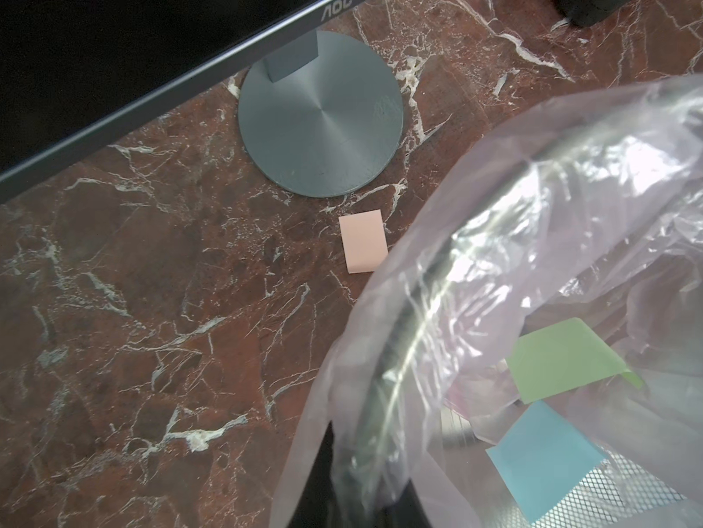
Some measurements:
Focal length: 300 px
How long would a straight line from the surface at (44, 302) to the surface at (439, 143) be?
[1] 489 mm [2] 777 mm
[1]
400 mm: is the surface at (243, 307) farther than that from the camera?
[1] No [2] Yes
[1]
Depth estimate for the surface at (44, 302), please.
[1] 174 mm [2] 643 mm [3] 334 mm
[3]
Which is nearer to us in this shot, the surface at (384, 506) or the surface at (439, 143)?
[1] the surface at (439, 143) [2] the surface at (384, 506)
[2]
